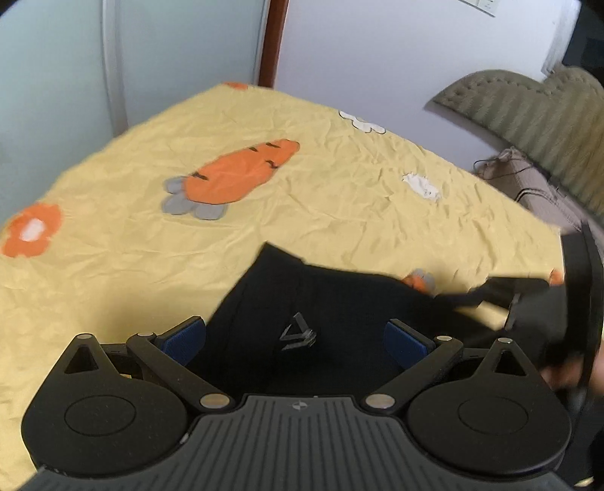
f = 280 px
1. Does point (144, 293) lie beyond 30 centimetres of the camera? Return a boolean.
false
